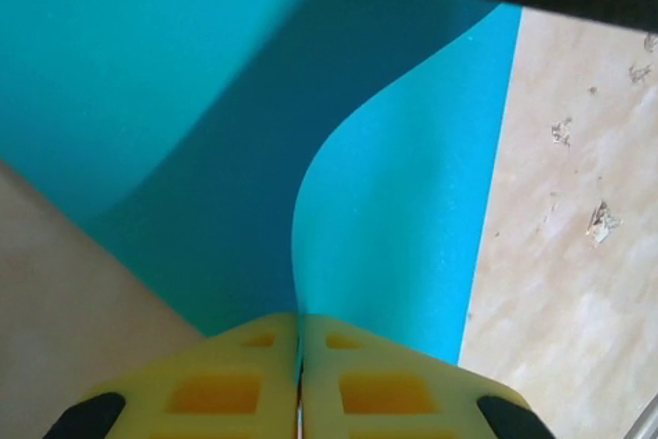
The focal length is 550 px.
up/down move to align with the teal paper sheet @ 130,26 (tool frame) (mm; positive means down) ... -52
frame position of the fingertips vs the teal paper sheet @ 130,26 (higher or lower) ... lower
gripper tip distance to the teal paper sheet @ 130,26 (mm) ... 59
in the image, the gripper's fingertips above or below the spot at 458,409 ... above
